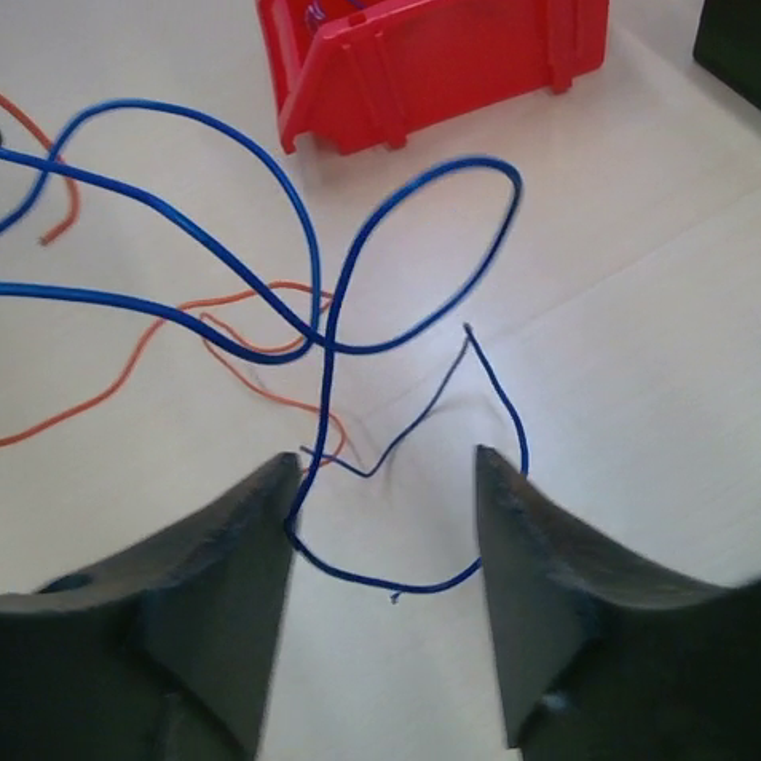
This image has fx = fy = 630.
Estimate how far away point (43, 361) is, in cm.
34.1
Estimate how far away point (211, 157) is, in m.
0.367
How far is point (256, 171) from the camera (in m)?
0.355
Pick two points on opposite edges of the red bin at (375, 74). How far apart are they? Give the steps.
Real size ≈ 15.9 cm
Edge pixels: (272, 74), (579, 74)
Apparent size = 579 - 272 = 307 px
